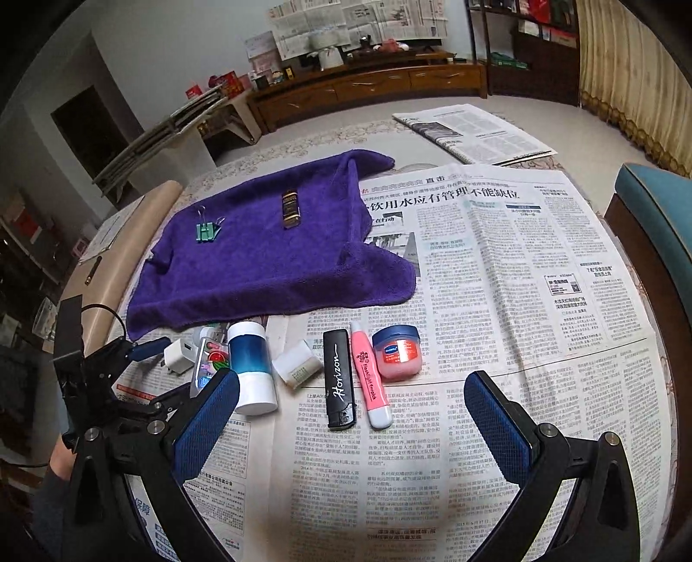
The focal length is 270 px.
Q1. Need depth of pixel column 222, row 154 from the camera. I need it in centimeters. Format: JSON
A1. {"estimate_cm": 186.0}

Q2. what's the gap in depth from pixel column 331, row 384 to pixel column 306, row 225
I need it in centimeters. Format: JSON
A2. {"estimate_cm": 11.6}

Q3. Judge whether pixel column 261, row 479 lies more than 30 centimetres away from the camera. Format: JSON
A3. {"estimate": false}

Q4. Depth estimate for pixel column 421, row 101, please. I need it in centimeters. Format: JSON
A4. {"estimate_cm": 152.4}

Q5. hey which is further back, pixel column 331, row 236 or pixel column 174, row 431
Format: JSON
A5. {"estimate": "pixel column 331, row 236"}

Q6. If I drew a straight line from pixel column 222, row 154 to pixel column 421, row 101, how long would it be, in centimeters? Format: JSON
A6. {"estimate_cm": 167.1}

